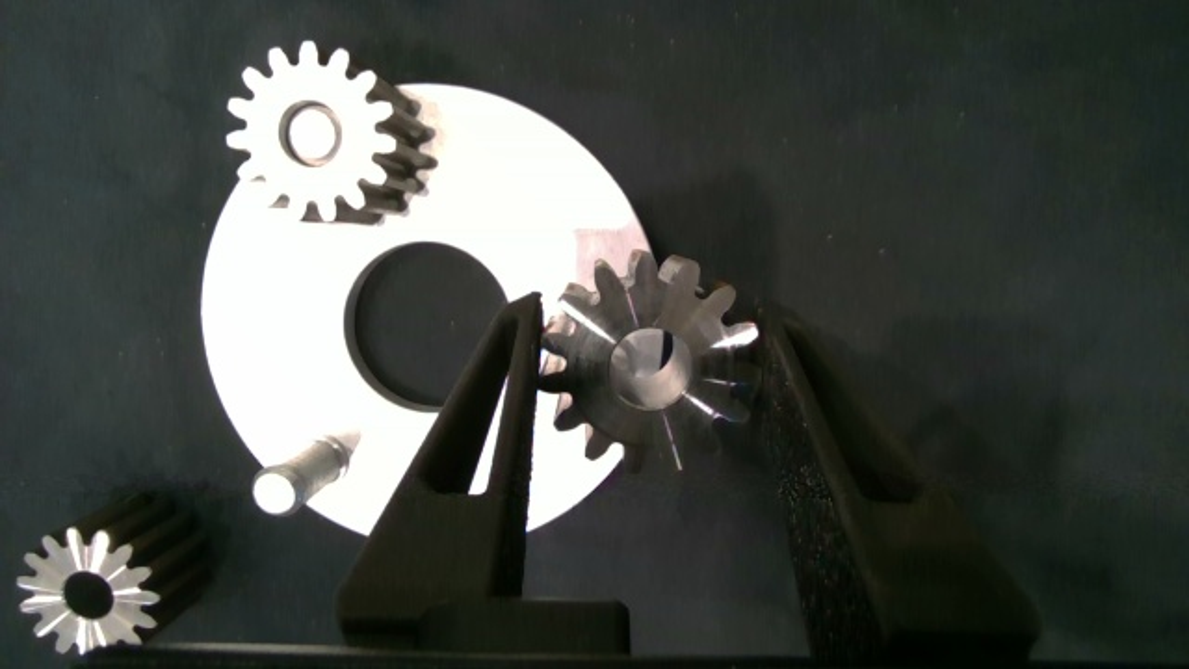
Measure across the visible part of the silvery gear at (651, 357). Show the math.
Real size: about 3.8 cm
Opposite edges: (651, 255), (651, 454)
Apparent size = 454 - 255 = 199 px
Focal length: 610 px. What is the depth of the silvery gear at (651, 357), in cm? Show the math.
Depth = focal length * real size / apparent size = 610 * 3.8 / 199 = 11.6 cm
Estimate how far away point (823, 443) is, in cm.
8.7
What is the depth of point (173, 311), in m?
0.18
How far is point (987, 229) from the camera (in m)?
0.17
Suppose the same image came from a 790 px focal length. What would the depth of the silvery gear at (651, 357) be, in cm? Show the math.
Depth = focal length * real size / apparent size = 790 * 3.8 / 199 = 15.1 cm
